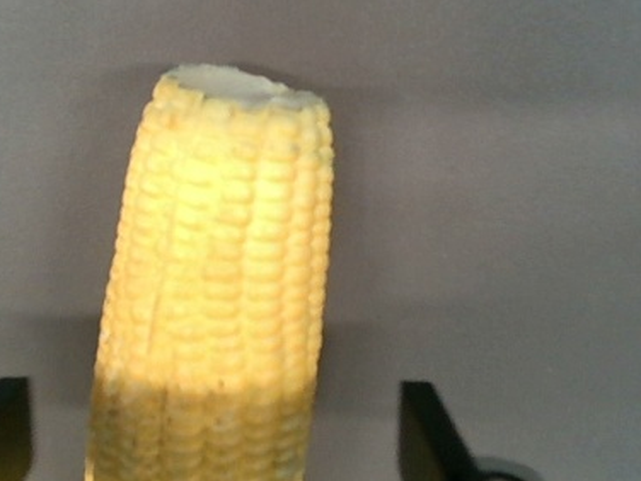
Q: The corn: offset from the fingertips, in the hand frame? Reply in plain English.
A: 0.003 metres right, 0.038 metres up and 0.033 metres back in the hand's frame.
